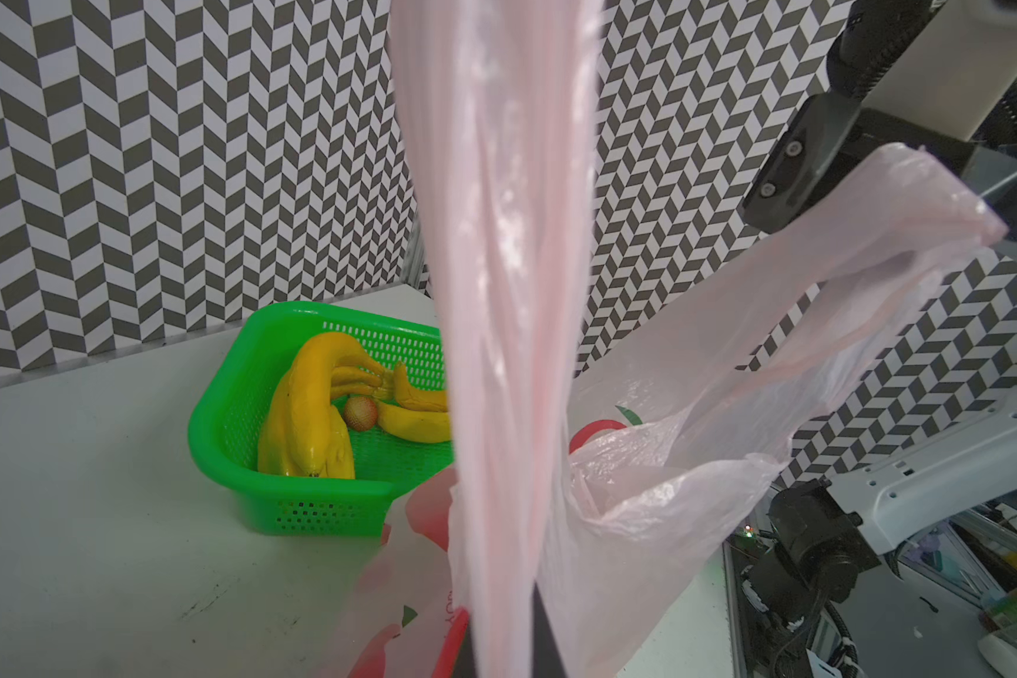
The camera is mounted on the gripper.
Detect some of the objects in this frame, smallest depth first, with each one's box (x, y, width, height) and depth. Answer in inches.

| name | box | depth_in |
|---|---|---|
| green plastic basket | [188, 302, 265, 234] | 12.2 |
| yellow banana | [259, 333, 126, 146] | 12.3 |
| yellow banana | [331, 365, 51, 23] | 17.2 |
| yellow banana | [376, 401, 75, 42] | 18.1 |
| yellow banana | [393, 362, 55, 50] | 18.9 |

